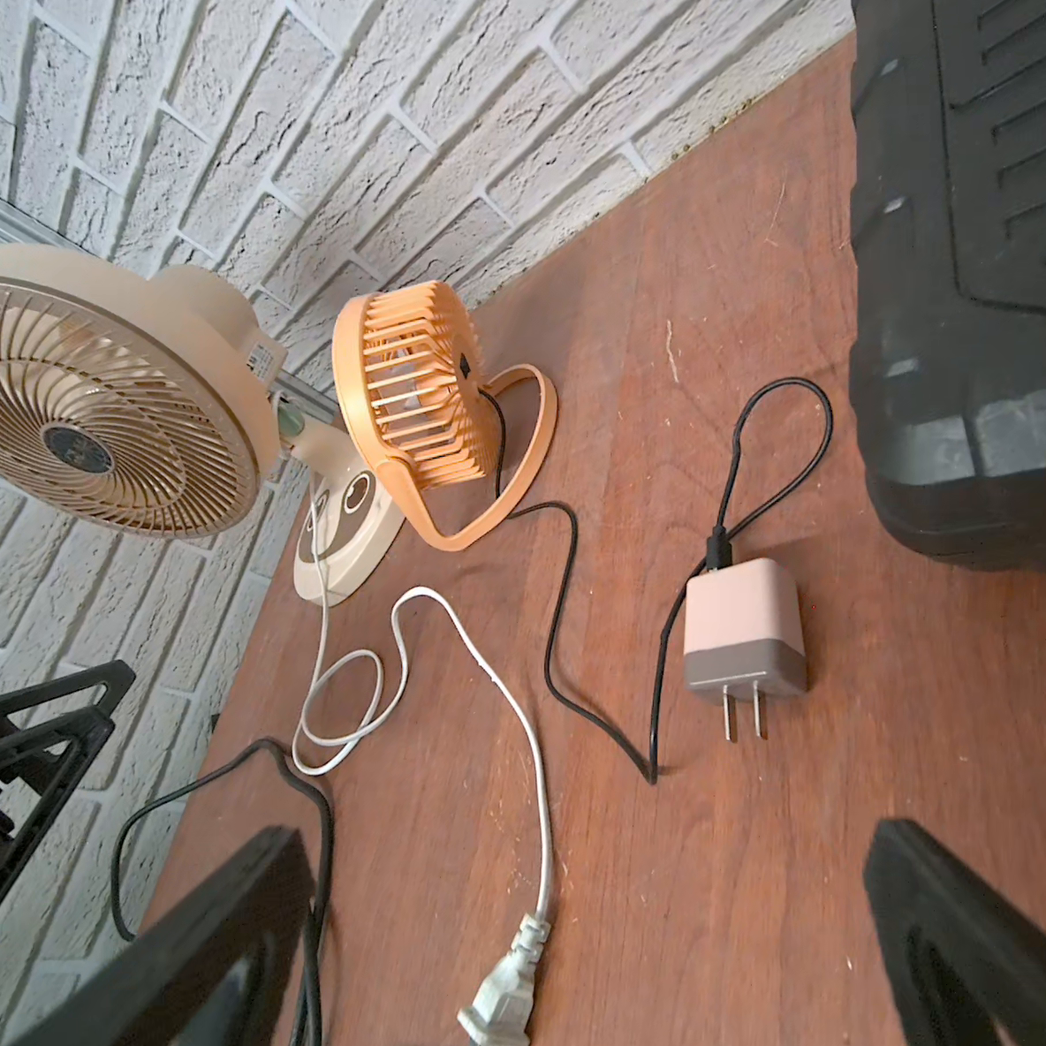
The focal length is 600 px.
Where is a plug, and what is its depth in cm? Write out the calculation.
Pixel: (745, 653)
Endpoints: (684, 657), (802, 644)
Span in pixels = √((802 − 684)² + (657 − 644)²) = 119 px
Physical span ≈ 4.3 cm
Depth = focal length × physical span / span in pixels = 600 × 4.3 / 119 = 21.7 cm
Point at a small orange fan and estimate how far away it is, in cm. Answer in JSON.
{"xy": [403, 351], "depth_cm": 35.5}
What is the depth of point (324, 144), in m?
0.519
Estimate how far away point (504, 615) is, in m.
0.371
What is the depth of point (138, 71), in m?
0.496
